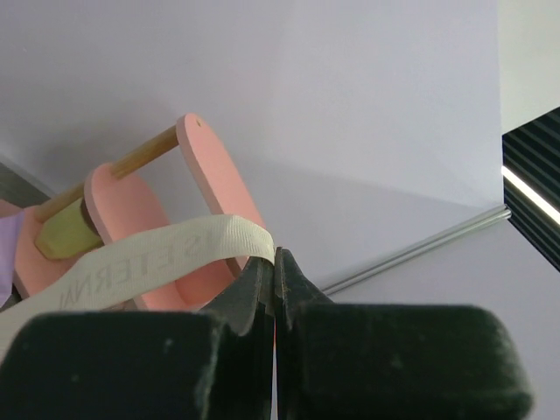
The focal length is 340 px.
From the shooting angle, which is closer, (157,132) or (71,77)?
(71,77)

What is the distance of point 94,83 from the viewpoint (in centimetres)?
58.1

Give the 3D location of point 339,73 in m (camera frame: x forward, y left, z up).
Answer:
(0.656, -0.111, 0.266)

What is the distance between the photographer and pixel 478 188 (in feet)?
3.197

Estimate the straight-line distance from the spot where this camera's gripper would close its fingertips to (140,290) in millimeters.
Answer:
66

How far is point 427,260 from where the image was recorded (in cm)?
107.2

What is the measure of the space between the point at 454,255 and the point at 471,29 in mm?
647

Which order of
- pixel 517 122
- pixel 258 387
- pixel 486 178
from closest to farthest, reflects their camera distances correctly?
pixel 258 387 < pixel 517 122 < pixel 486 178

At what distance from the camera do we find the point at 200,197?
0.783m

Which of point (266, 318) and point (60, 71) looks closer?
point (266, 318)

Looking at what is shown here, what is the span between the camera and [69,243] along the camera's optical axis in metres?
0.542

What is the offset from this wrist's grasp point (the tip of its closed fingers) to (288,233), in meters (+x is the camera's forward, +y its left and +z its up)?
(0.767, -0.023, -0.038)

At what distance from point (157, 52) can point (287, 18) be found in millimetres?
225

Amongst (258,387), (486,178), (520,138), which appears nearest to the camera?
(258,387)

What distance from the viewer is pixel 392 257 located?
3.580ft

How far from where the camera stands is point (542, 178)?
1.814 meters

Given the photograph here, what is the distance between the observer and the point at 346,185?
850 mm

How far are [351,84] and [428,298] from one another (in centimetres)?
66.9

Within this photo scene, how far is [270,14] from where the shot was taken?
0.565 meters

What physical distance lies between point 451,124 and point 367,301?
0.564m

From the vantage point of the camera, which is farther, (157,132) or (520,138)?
(520,138)

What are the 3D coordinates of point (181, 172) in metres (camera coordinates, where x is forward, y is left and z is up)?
(0.731, 0.212, 0.083)

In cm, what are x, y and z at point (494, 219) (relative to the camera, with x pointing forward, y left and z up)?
(103.3, -64.9, -2.2)

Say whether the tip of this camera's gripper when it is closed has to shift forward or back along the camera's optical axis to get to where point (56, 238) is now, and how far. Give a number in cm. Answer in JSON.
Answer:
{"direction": "forward", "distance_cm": 39.3}

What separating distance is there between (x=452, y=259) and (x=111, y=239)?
3.128 feet

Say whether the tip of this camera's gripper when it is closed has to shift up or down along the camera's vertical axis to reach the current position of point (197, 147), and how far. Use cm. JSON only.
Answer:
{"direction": "up", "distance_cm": 10.8}
